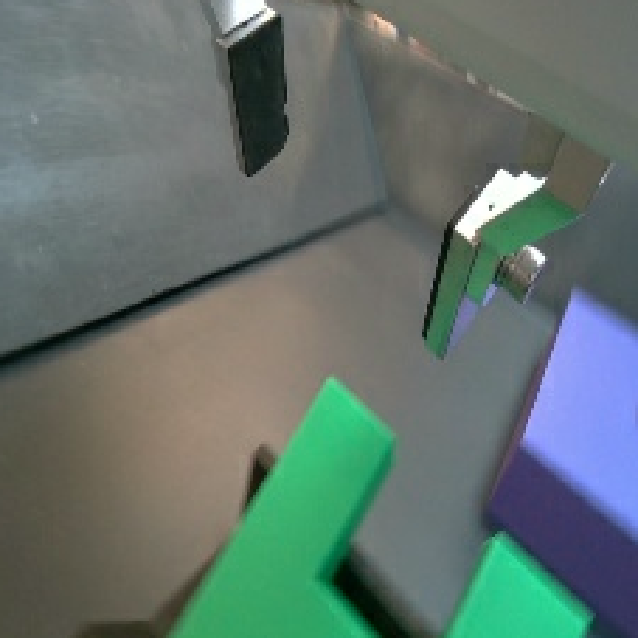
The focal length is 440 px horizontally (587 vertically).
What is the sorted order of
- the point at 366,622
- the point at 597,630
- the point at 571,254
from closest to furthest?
the point at 366,622 < the point at 597,630 < the point at 571,254

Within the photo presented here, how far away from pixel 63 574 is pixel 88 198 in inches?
7.22

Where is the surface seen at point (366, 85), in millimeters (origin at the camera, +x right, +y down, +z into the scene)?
(64, -235, 588)

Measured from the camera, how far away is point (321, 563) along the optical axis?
0.477ft

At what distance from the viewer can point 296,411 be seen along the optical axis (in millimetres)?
291

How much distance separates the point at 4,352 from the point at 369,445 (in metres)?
0.213

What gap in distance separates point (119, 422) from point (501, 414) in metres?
0.283

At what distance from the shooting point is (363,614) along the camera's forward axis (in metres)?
0.172

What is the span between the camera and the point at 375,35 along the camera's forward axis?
0.570 meters

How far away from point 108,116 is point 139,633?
261mm

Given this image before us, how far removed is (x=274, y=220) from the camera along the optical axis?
41.9 cm

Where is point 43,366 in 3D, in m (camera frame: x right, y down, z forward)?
(-0.161, 0.021, 0.255)

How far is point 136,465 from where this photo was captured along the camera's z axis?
231mm

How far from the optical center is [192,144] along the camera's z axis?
1.194 ft

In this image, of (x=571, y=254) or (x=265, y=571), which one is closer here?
(x=265, y=571)

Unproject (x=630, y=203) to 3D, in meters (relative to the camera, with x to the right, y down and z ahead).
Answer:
(0.326, -0.090, 0.453)

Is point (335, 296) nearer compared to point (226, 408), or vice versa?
point (226, 408)

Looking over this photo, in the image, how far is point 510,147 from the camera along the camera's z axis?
0.507 m

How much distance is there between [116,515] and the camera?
210 millimetres

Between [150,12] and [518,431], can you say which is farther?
[150,12]

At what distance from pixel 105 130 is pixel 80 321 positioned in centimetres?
10.8

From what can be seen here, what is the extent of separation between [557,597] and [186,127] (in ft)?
1.138

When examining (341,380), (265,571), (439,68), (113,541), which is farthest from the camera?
(439,68)
